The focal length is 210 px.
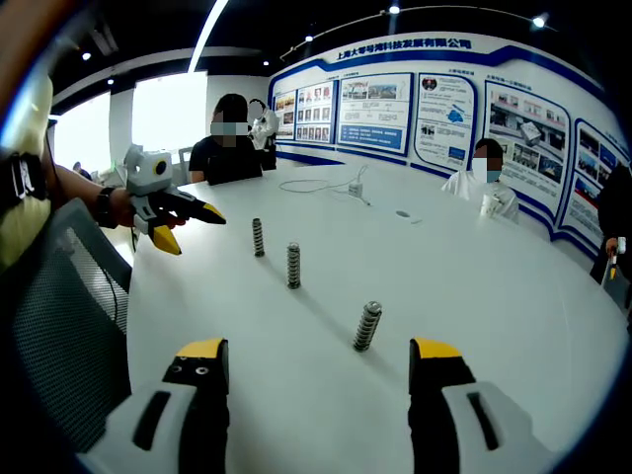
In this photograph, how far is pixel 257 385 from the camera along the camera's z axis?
0.138 meters

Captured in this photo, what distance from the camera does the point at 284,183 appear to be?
2.331 ft

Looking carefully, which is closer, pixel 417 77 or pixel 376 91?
pixel 417 77

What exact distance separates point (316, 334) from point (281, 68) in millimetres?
4980

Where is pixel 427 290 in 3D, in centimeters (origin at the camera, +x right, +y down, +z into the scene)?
(14.8, 6.4, 25.4)

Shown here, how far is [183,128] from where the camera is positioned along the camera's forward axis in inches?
122.60

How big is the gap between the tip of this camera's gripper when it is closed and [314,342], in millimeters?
67

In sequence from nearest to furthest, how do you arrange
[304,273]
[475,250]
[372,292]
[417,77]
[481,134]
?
[372,292], [304,273], [475,250], [481,134], [417,77]

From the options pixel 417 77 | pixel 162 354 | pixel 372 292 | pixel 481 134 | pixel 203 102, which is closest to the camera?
pixel 162 354

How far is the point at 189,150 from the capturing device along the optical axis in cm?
119.7

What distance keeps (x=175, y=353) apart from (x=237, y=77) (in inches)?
207.38

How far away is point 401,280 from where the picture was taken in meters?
0.271

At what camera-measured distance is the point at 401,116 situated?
6.278ft

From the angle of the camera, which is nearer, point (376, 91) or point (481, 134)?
point (481, 134)

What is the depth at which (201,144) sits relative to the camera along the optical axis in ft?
2.936

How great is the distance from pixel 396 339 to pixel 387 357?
26 millimetres

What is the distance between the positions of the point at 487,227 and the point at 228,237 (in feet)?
2.333

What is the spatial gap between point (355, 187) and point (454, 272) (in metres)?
0.378

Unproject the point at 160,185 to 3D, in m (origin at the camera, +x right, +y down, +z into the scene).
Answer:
(-0.239, -0.089, 0.237)

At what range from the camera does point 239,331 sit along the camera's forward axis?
0.611ft

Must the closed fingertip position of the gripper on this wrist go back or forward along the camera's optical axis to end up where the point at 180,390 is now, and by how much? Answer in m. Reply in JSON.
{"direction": "back", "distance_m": 0.087}

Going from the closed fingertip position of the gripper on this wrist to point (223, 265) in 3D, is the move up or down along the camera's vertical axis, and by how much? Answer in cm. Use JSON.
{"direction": "up", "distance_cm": 3.2}

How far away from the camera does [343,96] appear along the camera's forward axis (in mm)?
2433

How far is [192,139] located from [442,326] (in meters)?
4.794

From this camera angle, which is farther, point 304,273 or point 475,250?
point 475,250

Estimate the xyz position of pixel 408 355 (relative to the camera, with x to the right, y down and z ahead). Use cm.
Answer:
(8.7, 10.8, 16.9)

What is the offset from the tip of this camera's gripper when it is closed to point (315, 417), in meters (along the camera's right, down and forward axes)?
(-0.007, 0.070, -0.007)
